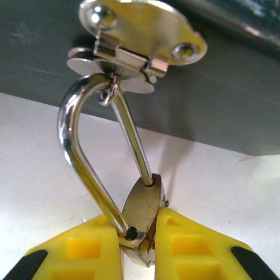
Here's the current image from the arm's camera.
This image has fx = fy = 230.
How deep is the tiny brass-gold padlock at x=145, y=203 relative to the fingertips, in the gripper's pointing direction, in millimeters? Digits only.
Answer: 7
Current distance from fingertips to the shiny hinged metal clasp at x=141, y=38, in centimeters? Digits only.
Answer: 7.0
